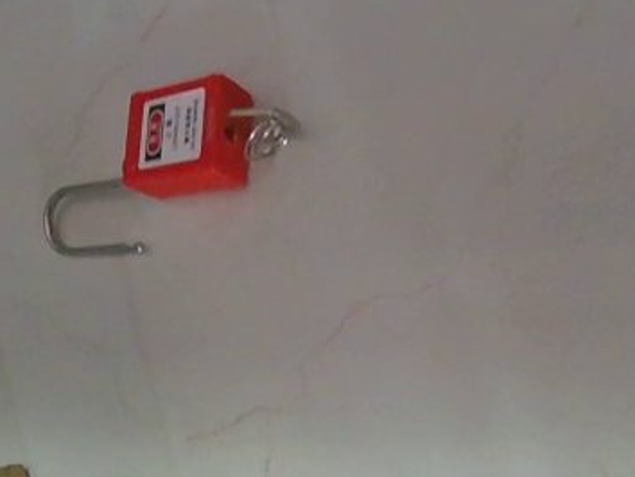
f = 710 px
Tell me the depth offset from pixel (544,433) to pixel (92,108). [cm] Reply in plain English.
=> Estimated 12.7 cm.
Determine the distance from pixel (544,433) to pixel (501,138). [cm] Reply in plain English.
=> Approximately 9.5 cm.
Seen from the camera, which is farther off, pixel (291,221) or pixel (596,459)? Reply in plain English.
=> Pixel (291,221) is more distant.
Pixel (501,138) is how far from the camera? [cm] Reply in plain English.
=> The camera is 23.0 cm from pixel (501,138).
Please tell me the depth of pixel (607,332) as seen from the camera. [cm] Reply in plain English.
=> Pixel (607,332) sits about 19.9 cm away.
